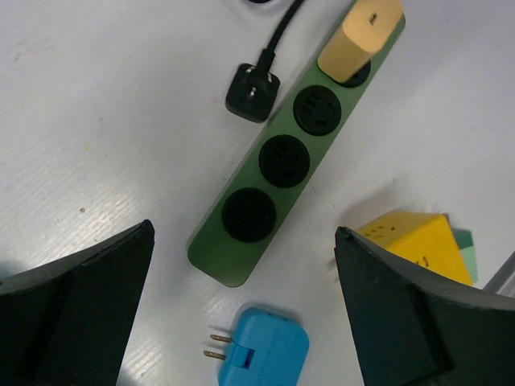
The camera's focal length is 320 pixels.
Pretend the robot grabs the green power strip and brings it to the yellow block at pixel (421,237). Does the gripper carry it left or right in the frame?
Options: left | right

right

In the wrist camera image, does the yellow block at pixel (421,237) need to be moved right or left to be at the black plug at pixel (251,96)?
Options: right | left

left

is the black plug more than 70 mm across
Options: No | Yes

No

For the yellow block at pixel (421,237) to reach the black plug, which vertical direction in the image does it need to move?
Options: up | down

up

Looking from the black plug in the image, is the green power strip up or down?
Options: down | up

down

